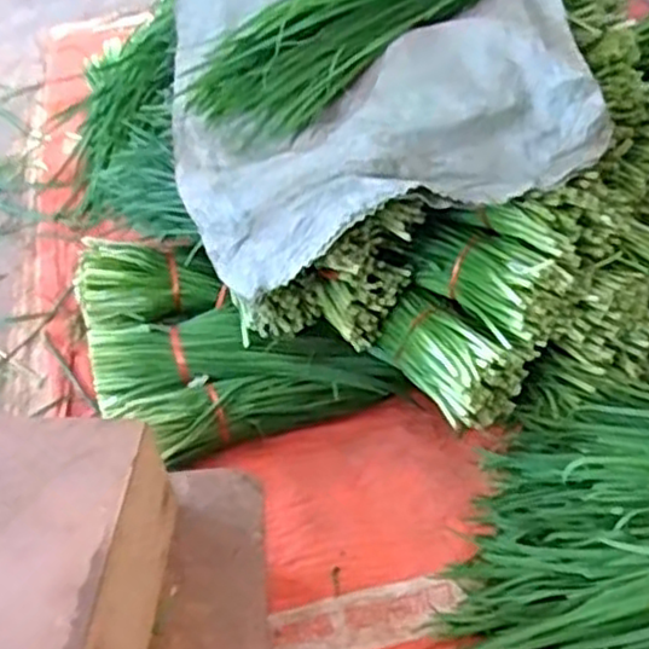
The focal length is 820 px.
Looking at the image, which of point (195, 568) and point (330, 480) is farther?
point (330, 480)

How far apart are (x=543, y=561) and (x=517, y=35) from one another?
55.5 centimetres

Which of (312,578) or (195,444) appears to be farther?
(195,444)

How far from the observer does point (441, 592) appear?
837mm

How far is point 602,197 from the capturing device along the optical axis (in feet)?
2.872

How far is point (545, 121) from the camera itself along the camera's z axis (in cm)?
89.2

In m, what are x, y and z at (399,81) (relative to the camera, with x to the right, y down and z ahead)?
(0.085, -0.276, 0.961)

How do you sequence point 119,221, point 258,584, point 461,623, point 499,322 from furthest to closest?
point 119,221 → point 499,322 → point 461,623 → point 258,584

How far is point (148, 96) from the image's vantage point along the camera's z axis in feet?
4.162

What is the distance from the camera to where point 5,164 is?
1.516m

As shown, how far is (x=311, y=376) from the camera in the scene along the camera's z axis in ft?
3.282

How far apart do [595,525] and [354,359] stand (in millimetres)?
348

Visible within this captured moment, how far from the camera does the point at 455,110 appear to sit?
0.905 metres

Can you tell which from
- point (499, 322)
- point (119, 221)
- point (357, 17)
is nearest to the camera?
point (499, 322)

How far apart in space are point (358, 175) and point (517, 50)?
0.226m

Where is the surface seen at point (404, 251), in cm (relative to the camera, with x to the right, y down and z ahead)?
(9.5, -8.6, 99.5)

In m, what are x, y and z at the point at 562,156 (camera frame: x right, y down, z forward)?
(0.247, -0.174, 0.878)

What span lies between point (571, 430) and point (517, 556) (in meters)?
0.160

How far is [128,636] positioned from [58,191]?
0.967m

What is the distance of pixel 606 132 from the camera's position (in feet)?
2.867

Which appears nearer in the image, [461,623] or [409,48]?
[461,623]

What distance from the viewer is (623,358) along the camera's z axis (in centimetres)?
95.3

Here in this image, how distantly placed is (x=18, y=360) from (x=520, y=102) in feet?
2.440
